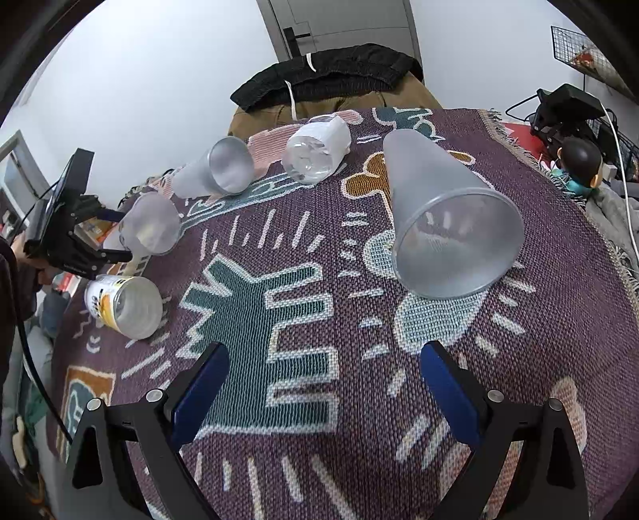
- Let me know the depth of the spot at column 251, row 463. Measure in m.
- Its depth is about 0.120 metres.
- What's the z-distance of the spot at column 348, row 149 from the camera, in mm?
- Somewhere near 321 millimetres.
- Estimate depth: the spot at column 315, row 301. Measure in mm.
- Roughly 187 millimetres.
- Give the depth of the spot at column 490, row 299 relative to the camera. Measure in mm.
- The depth is 145 millimetres.
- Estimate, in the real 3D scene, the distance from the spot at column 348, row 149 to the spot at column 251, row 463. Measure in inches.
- Roughly 14.7 inches.
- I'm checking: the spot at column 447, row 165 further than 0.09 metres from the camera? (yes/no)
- Yes.
